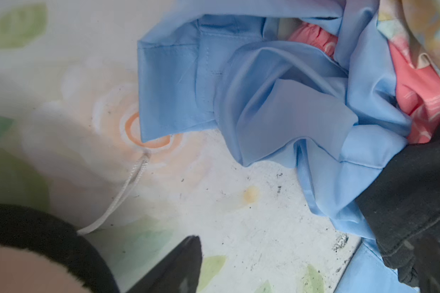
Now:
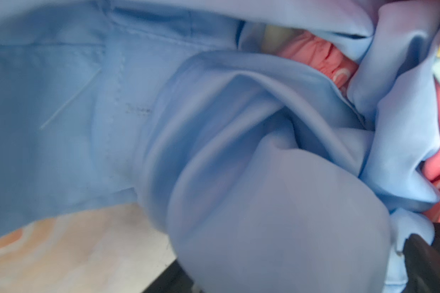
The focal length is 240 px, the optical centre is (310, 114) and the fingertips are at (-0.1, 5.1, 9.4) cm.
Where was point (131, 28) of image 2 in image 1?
[209, 33]
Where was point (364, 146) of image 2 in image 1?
[343, 84]
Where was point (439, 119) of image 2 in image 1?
[393, 62]
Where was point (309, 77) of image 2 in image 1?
[307, 50]
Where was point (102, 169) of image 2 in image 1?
[201, 108]
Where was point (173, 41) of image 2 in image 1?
[229, 36]
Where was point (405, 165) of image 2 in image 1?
[366, 89]
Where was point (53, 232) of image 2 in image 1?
[182, 141]
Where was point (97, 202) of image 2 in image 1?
[200, 126]
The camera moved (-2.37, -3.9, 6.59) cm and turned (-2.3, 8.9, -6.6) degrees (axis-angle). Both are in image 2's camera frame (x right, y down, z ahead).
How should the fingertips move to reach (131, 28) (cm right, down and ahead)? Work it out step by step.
Match in image 1: (209, 33)
Lens distortion: small
Without the rotation = (209, 33) rotated by (2.3, -8.9, 6.6) degrees = (172, 1)
Parallax in x = 172 − 131 = 41 px
Pixels from centre = 172 − 310 = -138 px
Depth = (focal length × move right − pixels from centre × move ahead) / parallax = (240 × (-2.37) − (-138) × 6.59) / 41 = (-568.8 − (-909.42)) / 41 = 340.62 / 41 = 8.3 cm
Right of the camera ≈ -6.2 cm
Down from the camera ≈ -2.8 cm
From the fingertips = (right, down, depth) − fingertips = (-6.2, -2.8, 8.3) − (-0.1, 5.1, 9.4) = (-6.1, -7.9, -1.1) cm
Between the fingers? no
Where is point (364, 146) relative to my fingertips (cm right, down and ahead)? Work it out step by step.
Match in image 1: (343, 84)
Lens distortion: small
Without the rotation = (343, 84) rotated by (2.3, -8.9, 6.6) degrees = (309, 76)
Parallax in y = 76 − 146 = -70 px
Pixels from centre = 76 − 114 = -38 px
Depth = (focal length × move down − pixels from centre × move ahead) / parallax = (240 × (-3.9) − (-38) × 6.59) / (-70) = (-936 − (-250.42)) / (-70) = -685.58 / (-70) = 9.8 cm
Right of the camera = (x − centre x) × depth / focal length = (364 − 310) × 9.8 / 240 = 2.2 cm
Down from the camera = (y − centre y) × depth / focal length = (146 − 114) × 9.8 / 240 = 1.3 cm
From the fingertips = (right, down, depth) − fingertips = (2.2, 1.3, 9.8) − (-0.1, 5.1, 9.4) = (2.3, -3.8, 0.4) cm
Between the fingers? no
